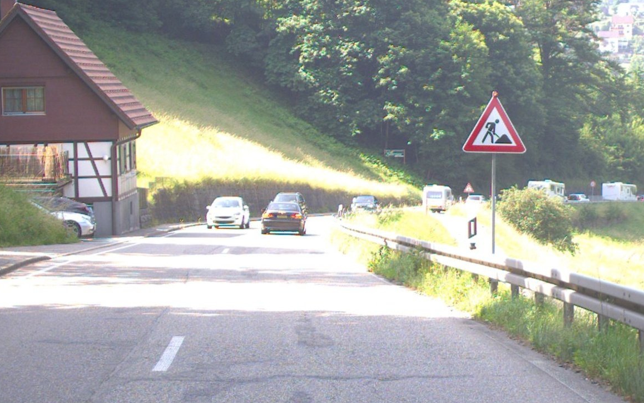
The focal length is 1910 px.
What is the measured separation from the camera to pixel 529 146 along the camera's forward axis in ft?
82.0

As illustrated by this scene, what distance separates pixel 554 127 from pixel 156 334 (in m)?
7.19

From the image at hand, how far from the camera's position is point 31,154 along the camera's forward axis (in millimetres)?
66699

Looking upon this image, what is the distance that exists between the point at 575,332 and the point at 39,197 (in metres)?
41.8

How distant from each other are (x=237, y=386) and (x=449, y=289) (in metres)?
13.9

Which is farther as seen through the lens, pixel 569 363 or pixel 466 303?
pixel 466 303

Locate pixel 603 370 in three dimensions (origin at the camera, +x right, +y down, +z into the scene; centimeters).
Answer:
(232, 138, 1562)

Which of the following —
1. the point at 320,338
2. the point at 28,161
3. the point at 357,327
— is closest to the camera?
the point at 320,338

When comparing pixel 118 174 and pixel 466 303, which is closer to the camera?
pixel 466 303

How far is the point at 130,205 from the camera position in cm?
7045

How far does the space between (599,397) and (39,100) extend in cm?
5760

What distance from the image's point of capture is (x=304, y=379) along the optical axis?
15.5 meters

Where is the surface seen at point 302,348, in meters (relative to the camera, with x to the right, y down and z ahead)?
(-0.19, 1.43, 18.72)

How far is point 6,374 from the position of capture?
15.8m

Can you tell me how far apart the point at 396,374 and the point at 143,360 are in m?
2.54

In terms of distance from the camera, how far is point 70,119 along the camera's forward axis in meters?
70.1

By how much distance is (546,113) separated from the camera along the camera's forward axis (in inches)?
983

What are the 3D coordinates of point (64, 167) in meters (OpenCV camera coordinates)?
(-8.95, -1.16, 66.76)

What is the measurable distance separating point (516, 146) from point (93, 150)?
4662 centimetres

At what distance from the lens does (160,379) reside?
15.5 metres

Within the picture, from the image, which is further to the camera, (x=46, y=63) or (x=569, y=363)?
(x=46, y=63)

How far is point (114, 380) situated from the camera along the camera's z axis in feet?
50.5

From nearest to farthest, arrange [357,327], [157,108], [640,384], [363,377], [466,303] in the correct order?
[640,384] → [363,377] → [357,327] → [466,303] → [157,108]
